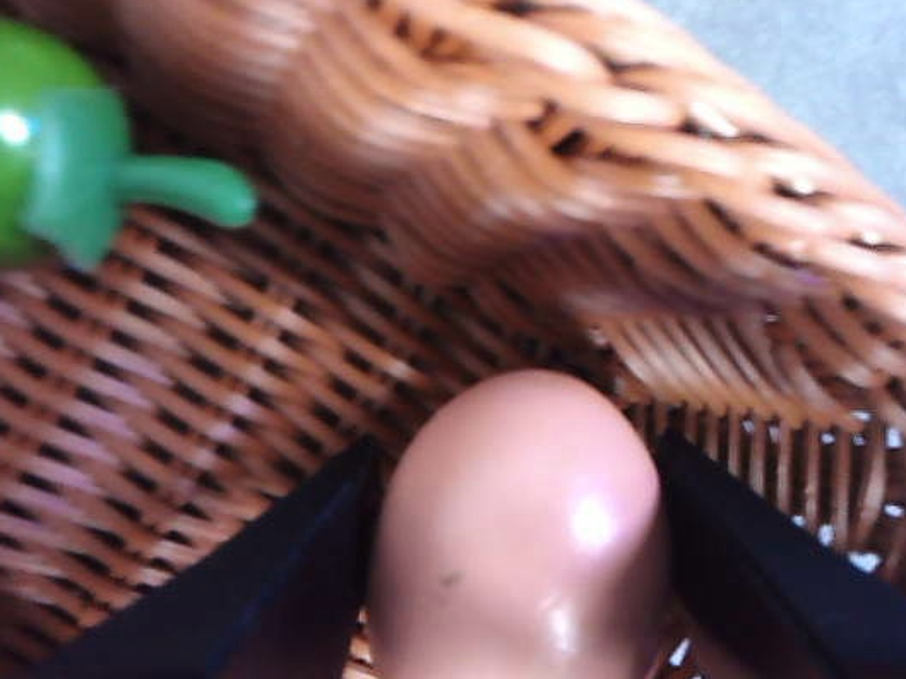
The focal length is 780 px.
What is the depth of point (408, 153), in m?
0.097
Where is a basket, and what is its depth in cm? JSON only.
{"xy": [512, 174], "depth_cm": 9.2}
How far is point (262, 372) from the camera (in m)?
0.128
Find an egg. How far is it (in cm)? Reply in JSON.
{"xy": [519, 566], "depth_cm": 9.4}
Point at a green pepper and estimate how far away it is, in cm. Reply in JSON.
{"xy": [52, 172], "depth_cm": 9.0}
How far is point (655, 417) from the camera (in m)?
0.139
